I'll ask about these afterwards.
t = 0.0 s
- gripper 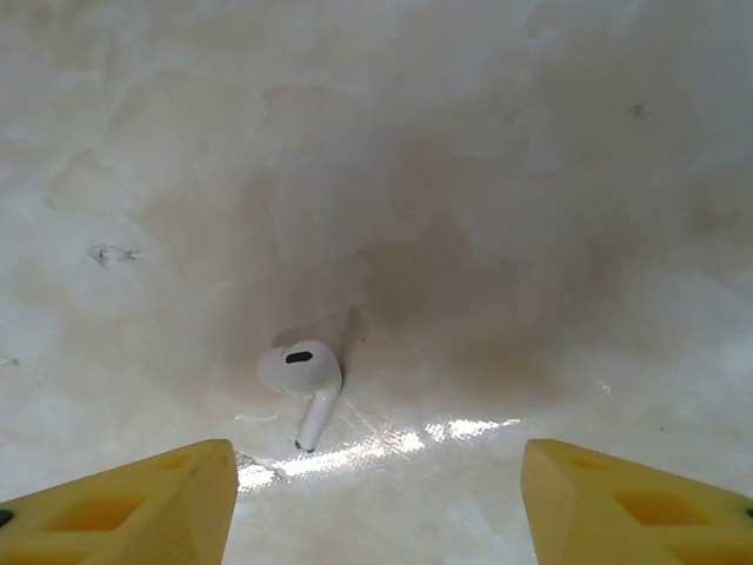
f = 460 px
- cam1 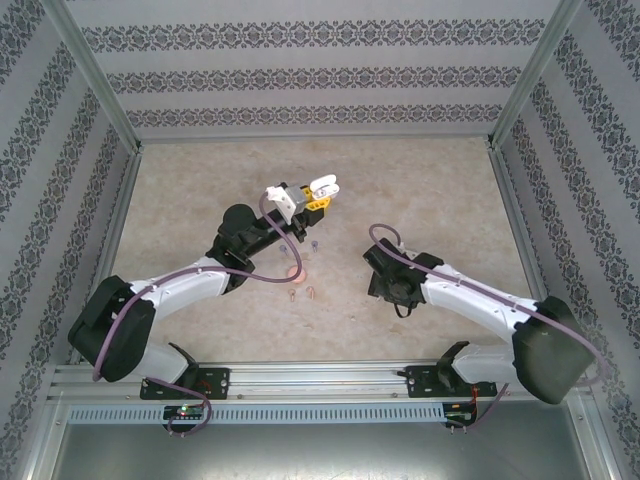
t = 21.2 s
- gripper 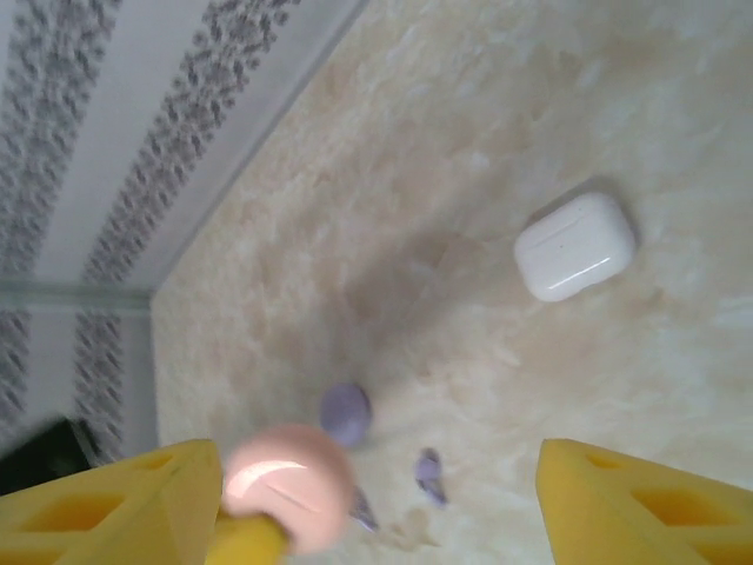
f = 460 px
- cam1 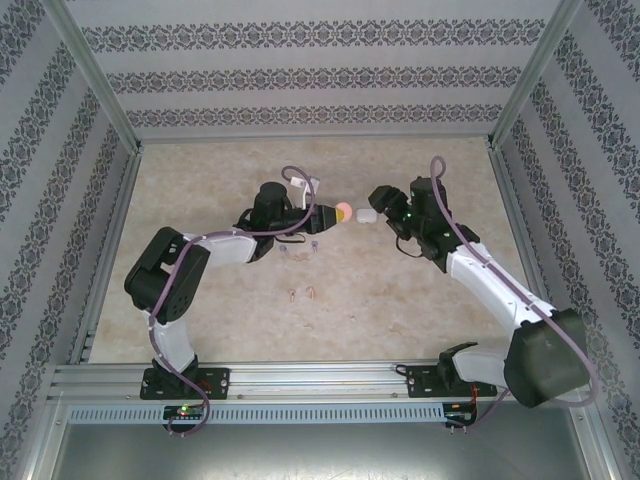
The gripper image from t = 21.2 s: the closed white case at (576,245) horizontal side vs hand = right
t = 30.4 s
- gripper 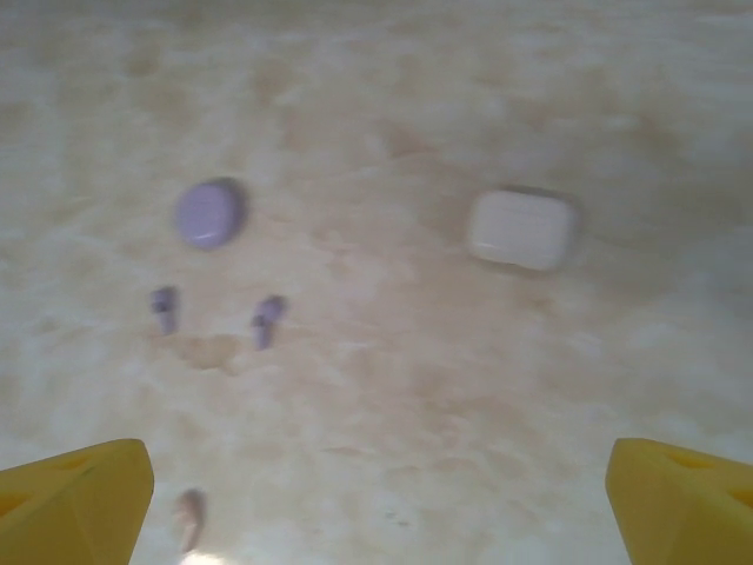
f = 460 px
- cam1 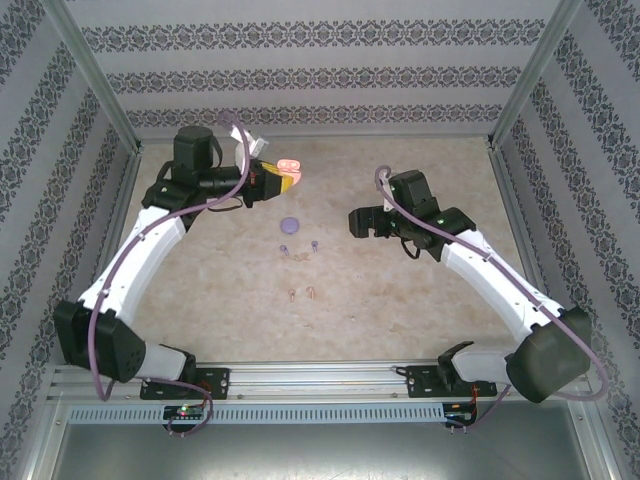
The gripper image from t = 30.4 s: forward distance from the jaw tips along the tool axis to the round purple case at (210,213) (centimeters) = 25.0
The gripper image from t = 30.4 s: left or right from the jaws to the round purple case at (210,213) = left
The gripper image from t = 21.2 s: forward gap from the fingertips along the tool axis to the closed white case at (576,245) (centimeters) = 15.1
